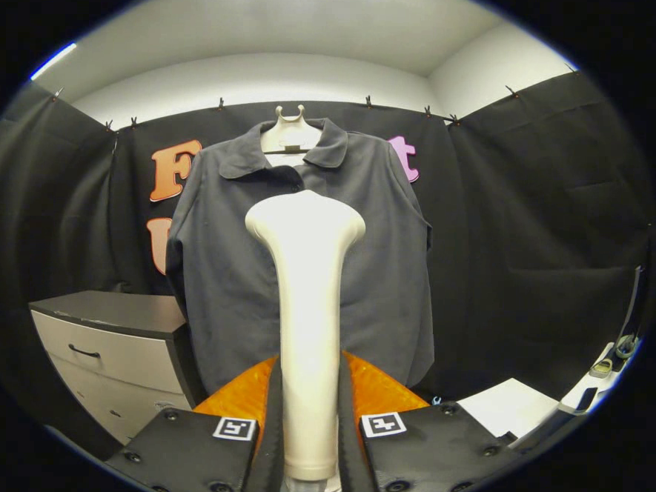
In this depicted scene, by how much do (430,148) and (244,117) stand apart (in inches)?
38.69

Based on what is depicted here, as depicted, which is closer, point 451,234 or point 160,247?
point 160,247

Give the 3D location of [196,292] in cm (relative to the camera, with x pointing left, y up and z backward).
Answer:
(20.0, -8.0, -32.5)

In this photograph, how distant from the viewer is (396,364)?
0.358 metres

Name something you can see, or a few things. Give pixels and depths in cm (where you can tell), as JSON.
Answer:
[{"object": "low cabinet", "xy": [117, 341], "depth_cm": 29.6}, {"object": "white hanger", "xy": [289, 134]}, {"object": "white garment steamer", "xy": [307, 312], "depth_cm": 13.1}, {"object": "dark grey collared shirt", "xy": [228, 260], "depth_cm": 36.0}]

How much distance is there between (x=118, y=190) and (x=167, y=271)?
3.343 ft

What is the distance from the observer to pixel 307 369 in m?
0.109

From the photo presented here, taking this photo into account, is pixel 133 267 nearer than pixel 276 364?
No

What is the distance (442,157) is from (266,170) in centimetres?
112.7

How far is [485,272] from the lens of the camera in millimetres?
1035

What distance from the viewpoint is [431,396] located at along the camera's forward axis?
109.7 centimetres

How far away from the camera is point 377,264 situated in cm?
39.1

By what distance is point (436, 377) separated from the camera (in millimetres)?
1099

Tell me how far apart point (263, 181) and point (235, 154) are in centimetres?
9.3

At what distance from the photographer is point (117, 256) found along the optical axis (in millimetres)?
873

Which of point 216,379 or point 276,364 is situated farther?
point 216,379

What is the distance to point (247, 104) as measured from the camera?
3.393ft

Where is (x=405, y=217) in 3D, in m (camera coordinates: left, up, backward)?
(-0.131, 0.055, -0.391)
